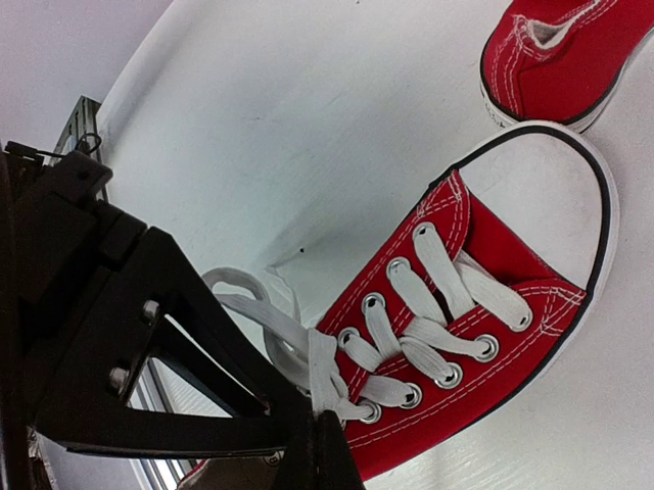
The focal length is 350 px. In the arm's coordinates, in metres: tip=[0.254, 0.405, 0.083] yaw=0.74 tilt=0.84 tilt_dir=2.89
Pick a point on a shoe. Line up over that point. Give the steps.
Shoe: at (484, 283)
Spot straight below the gripper: (363, 403)
Offset right in the picture ≈ 0.042 m
Offset up in the picture ≈ 0.040 m
Picture right, in the arm's axes = (cos(yaw), sin(yaw)) = (cos(0.74), sin(0.74)) = (0.738, 0.674)
Picture up, in the arm's axes = (-sin(yaw), cos(yaw)) = (-0.674, 0.738)
Move = offset right · picture right + offset up · picture up = 0.042 · (0.738, 0.674) + 0.040 · (-0.674, 0.738) = (0.004, 0.058) m
New position = tip + move = (0.254, 0.405) + (0.004, 0.058) = (0.258, 0.463) m
Length of the move = √(0.004² + 0.058²) = 0.058 m
Already lined up (within 0.02 m)? 0.058 ≥ 0.02, so no
